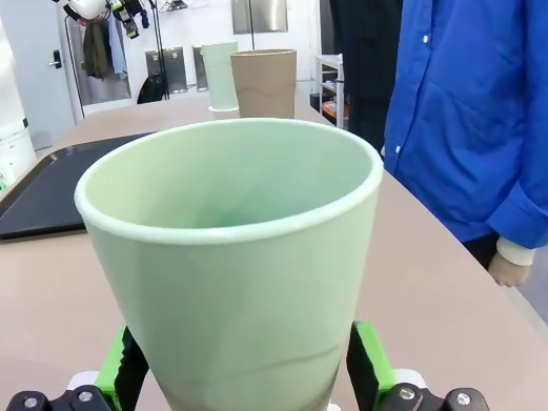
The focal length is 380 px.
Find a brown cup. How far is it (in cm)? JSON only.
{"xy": [264, 74], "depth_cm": 43.6}
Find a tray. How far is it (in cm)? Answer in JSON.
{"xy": [38, 206], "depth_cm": 47.9}
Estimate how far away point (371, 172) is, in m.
0.084
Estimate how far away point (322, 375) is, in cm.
9.9
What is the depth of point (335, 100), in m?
3.171
